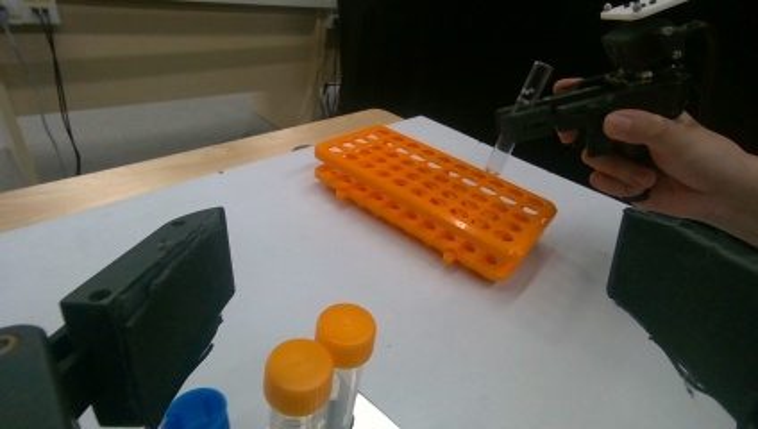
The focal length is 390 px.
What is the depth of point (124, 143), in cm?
177.2
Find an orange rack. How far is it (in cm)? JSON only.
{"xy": [463, 210], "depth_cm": 36.4}
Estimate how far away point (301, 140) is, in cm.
59.6
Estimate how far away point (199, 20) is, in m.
1.427
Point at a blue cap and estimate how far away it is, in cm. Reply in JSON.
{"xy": [195, 412], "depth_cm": 20.7}
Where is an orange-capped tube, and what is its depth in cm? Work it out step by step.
Location: (299, 378)
Edges: (265, 383), (331, 383)
Size in pixels = 331 - 265 = 66 px
Physical size ≈ 1.9 cm
Depth = focal length * physical size / size in pixels = 390 * 1.9 / 66 = 11.2 cm
